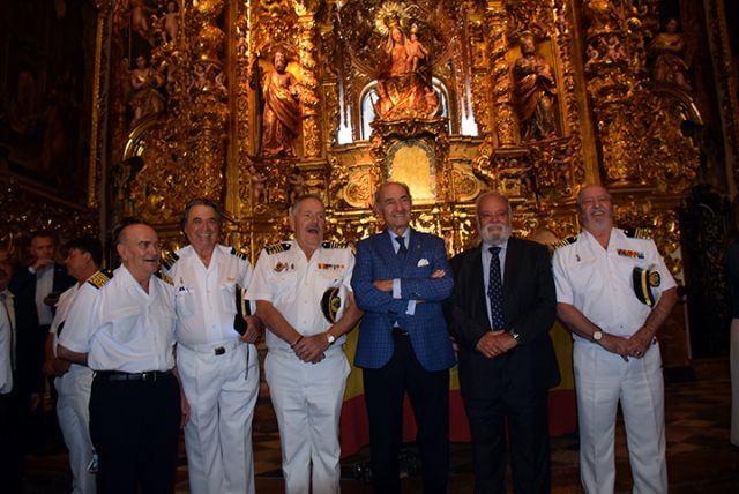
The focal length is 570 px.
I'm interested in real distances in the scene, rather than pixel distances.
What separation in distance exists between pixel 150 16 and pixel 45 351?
21.7 ft

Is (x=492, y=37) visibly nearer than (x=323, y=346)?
No

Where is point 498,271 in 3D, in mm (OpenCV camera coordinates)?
(722, 139, 3217)

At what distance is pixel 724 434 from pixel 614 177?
4.40 metres

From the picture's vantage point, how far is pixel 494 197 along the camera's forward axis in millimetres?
3281

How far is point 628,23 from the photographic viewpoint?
8938 millimetres

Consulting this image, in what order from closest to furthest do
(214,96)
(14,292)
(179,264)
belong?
(179,264) → (14,292) → (214,96)

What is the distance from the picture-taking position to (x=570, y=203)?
8508 mm

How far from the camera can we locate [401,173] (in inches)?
369

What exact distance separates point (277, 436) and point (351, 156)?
17.8 feet

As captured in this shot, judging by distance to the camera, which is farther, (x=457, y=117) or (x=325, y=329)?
(x=457, y=117)

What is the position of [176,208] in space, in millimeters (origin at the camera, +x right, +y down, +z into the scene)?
(-2836, -567, 8414)

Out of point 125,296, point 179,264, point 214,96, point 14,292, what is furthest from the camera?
point 214,96

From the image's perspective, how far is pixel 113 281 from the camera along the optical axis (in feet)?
9.25

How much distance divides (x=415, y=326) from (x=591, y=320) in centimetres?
102

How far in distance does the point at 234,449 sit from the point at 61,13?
23.5ft

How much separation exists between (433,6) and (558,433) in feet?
26.2

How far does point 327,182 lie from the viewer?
937 centimetres

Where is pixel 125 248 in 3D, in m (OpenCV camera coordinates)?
(-1.22, 0.01, 2.87)

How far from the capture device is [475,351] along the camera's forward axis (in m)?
3.09

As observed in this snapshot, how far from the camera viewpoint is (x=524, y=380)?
301cm

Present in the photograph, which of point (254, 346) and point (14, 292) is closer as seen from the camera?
point (254, 346)

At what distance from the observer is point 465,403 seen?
3.10 metres
